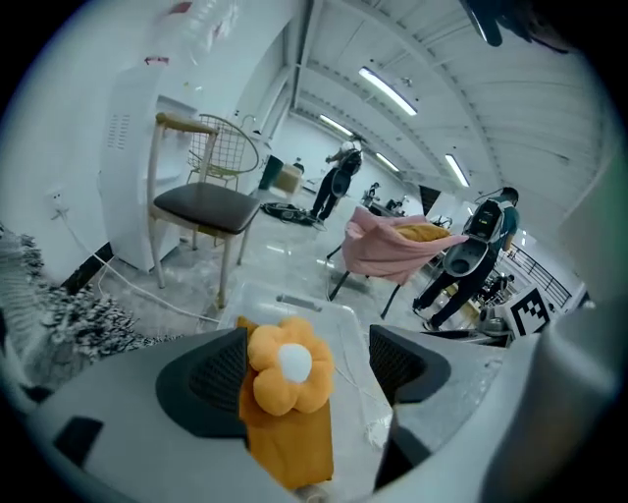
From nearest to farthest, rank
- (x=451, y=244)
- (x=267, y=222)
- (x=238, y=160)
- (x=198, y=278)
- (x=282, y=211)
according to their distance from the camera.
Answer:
(x=198, y=278) < (x=451, y=244) < (x=238, y=160) < (x=267, y=222) < (x=282, y=211)

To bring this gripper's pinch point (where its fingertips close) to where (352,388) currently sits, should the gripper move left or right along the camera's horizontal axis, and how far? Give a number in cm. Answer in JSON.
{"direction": "right", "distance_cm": 11.9}

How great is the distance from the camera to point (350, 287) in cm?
125.6

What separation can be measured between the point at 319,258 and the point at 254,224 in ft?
2.369

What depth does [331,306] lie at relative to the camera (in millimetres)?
535

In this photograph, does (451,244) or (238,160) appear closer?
(451,244)

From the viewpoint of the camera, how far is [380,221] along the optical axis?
1.269 m

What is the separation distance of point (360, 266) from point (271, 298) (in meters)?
0.658

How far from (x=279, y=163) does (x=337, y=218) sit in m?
1.800

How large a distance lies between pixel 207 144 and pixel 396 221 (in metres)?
1.495

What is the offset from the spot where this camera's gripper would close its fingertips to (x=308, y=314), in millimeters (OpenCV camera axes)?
(-24, 172, 413)

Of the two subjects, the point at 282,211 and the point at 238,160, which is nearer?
the point at 238,160

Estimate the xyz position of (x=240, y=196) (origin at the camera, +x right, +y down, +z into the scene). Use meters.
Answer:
(-0.340, -0.267, 0.640)

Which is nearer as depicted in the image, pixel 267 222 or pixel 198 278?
pixel 198 278

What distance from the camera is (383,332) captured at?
0.242ft

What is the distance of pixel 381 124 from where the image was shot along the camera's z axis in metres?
3.133

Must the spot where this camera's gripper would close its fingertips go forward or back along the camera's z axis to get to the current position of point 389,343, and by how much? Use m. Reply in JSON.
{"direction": "back", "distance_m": 0.045}

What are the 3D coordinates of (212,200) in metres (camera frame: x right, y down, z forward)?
(-0.381, -0.199, 0.486)

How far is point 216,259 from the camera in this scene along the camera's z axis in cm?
81.3

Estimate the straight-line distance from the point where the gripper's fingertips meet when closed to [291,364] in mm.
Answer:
376

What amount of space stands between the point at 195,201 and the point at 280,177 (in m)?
3.627

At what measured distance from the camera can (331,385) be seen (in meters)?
0.354

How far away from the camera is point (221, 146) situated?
1.108 meters

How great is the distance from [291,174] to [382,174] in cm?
352.0

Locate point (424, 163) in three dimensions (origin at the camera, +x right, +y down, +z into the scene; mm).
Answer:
(3533, -2851, 3649)

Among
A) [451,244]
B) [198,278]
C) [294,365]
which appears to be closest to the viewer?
[294,365]

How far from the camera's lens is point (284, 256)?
1.182 meters
